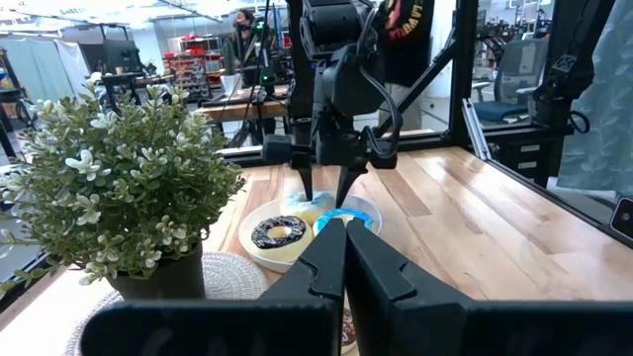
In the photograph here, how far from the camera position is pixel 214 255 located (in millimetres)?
418

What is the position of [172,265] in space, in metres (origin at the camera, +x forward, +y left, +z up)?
(0.269, 0.124, -0.071)

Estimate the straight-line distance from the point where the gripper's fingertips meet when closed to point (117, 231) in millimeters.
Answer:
185

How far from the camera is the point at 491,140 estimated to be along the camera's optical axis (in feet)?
2.568

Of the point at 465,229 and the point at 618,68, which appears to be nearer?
the point at 465,229

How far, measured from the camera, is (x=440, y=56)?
72.9cm

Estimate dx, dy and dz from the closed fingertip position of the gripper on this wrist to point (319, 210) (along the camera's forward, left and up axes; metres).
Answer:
(0.365, 0.009, -0.024)

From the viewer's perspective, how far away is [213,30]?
12.157ft

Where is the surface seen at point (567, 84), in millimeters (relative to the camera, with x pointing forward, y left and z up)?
(746, -584, 227)

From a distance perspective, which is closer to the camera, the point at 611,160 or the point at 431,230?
the point at 431,230

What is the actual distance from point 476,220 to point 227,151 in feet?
2.018

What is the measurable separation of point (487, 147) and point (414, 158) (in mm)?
152

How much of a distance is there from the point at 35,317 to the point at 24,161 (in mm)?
224

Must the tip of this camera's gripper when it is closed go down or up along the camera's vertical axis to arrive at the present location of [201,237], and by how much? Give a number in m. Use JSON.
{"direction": "down", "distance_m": 0.034}

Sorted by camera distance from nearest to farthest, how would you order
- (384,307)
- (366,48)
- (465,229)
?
(384,307) < (366,48) < (465,229)

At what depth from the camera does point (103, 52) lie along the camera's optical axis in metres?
3.527

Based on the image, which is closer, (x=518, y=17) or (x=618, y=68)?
(x=618, y=68)

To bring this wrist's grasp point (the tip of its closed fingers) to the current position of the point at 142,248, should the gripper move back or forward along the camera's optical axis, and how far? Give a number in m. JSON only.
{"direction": "forward", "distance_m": 0.107}

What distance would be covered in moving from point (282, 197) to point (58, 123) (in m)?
0.341

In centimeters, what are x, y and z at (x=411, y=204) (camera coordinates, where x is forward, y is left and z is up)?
(51.6, -14.9, -3.8)

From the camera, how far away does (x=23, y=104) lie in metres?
3.378

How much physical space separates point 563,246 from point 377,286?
42.7cm

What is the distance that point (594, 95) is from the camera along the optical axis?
202.9 centimetres

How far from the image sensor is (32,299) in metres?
0.379

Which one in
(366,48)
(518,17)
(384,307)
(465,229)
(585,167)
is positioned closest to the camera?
(384,307)

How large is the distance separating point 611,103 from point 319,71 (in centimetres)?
243.6

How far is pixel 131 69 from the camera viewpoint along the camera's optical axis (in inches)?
142.70
